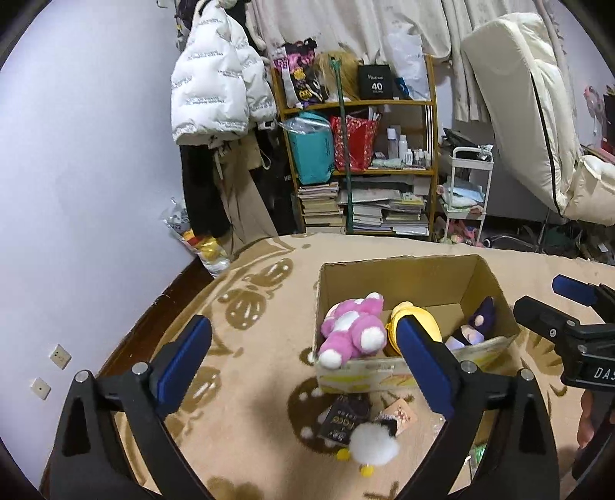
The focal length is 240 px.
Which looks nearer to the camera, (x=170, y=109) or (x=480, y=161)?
(x=480, y=161)

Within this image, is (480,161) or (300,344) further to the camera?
(480,161)

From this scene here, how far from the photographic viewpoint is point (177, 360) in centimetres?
7.2

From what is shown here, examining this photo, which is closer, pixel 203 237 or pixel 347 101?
pixel 347 101

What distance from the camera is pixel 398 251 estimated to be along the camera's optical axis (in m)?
0.507

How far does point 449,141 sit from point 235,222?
1.048 metres

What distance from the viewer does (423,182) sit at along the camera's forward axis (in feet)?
3.333

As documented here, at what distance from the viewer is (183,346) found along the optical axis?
80 millimetres

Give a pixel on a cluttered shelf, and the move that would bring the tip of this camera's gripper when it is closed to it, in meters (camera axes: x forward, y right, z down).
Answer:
[361, 154], offset (0.834, 0.252, -0.462)

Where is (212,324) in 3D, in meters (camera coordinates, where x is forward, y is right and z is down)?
(0.411, -0.174, 0.139)

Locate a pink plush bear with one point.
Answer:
[351,329]

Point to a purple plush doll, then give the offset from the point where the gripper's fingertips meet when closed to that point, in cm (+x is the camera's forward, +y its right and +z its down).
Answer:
(474,323), offset (9.5, 20.9, 5.3)

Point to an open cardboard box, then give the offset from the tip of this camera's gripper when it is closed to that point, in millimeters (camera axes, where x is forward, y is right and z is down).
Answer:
[423, 277], offset (184, 174, 3)

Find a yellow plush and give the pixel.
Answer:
(403, 311)

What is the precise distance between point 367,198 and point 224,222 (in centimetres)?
69.4

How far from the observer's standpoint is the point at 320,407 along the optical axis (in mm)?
258

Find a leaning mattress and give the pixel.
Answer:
(538, 115)

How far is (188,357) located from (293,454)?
9.57 inches

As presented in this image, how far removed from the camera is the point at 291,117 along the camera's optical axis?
3.075 feet

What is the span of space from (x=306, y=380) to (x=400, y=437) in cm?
15.2

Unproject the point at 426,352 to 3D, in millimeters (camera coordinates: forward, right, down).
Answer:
(77, 47, 39)

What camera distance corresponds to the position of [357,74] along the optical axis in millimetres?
793

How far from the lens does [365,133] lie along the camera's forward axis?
0.906m
